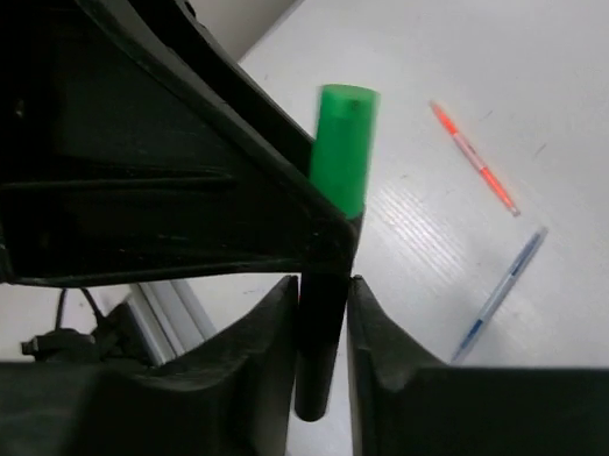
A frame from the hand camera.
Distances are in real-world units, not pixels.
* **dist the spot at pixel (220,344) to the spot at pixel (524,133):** 0.42 meters.
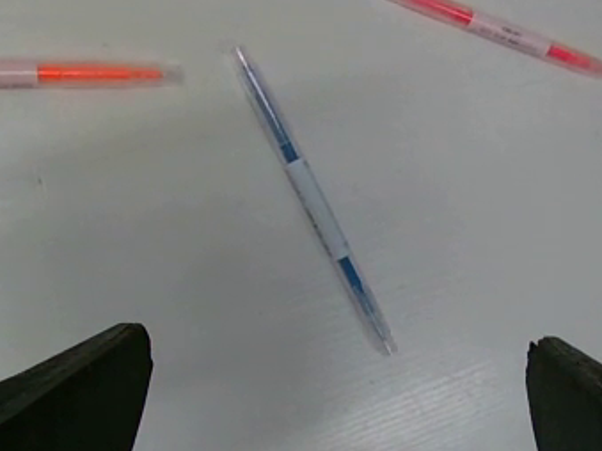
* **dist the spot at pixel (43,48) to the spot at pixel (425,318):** 0.20 meters.
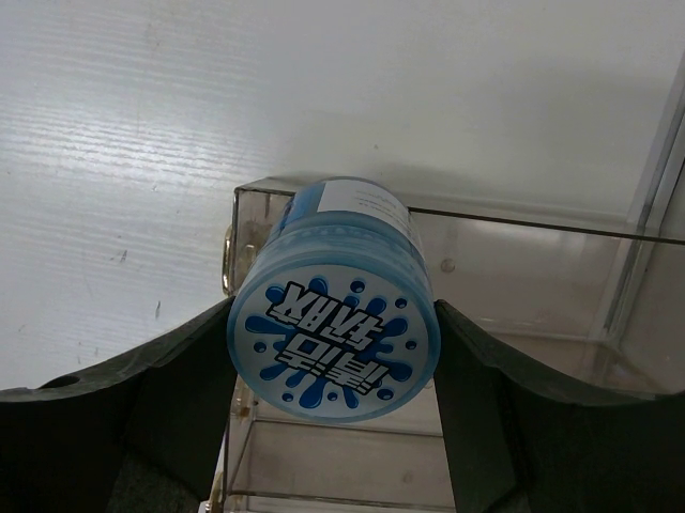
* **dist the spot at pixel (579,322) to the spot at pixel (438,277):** 0.10 meters.
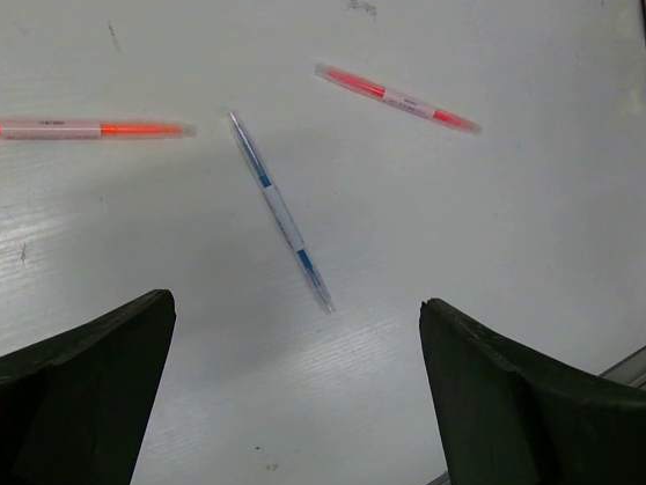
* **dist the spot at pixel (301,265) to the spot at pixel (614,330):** 0.38 meters.
